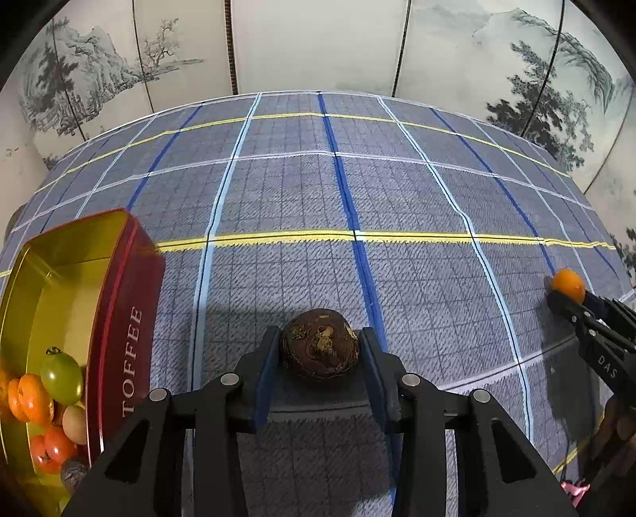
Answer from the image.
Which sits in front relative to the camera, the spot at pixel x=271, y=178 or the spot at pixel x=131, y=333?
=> The spot at pixel x=131, y=333
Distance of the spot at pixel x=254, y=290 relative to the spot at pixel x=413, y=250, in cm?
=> Approximately 11.0 cm
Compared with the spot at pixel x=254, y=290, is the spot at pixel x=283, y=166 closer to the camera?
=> No
